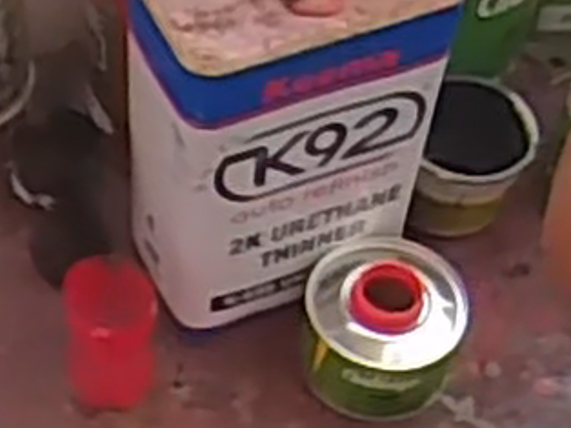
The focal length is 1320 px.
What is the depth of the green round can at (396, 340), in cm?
84.1
